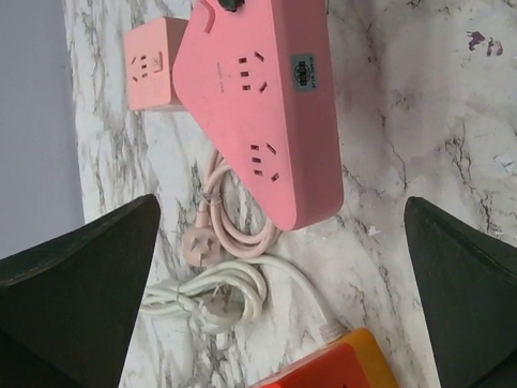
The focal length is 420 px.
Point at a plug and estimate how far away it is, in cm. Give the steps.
Location: (200, 241)
Edges: (202, 227), (202, 266)
Span in the image = 266 − 227 = 39 px
Actual span ≈ 3.5 cm
Depth = focal length × actual span ÷ span in the image = 420 × 3.5 ÷ 39 = 37.7 cm
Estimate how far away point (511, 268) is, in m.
0.084
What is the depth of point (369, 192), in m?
0.278
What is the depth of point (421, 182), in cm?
25.3
